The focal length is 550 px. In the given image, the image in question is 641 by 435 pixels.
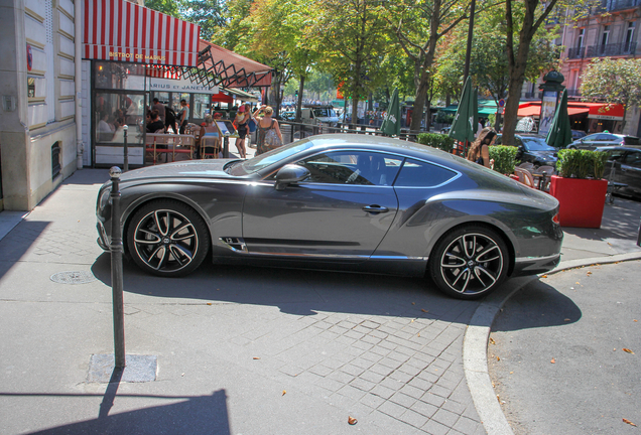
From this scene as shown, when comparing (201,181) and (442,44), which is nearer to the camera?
(201,181)

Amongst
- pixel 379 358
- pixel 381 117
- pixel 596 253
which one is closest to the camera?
pixel 379 358

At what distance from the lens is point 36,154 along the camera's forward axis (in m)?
8.11

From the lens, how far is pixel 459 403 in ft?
12.1

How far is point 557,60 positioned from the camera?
3419 centimetres

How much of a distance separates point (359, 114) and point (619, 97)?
142ft

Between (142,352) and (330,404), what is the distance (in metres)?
1.42

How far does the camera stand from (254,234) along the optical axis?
17.7 feet

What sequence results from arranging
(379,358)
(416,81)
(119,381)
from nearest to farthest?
(119,381)
(379,358)
(416,81)

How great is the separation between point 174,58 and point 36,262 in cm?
802

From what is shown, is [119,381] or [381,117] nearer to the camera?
[119,381]

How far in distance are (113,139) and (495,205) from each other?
33.0 ft

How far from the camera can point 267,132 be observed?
12.4m

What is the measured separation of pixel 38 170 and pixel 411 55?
16110 mm

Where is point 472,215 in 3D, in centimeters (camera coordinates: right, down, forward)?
(148, -1, 538)

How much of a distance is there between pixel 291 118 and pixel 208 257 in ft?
132

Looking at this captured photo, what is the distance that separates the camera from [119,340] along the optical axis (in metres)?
3.63

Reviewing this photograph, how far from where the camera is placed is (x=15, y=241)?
6.30 meters

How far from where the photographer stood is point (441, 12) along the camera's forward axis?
2320 centimetres

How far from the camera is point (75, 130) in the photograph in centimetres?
1194

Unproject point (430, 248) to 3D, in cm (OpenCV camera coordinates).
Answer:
(109, 30, 546)

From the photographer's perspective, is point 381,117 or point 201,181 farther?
point 381,117

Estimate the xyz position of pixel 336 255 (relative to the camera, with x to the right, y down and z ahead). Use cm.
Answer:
(15, 37, 543)
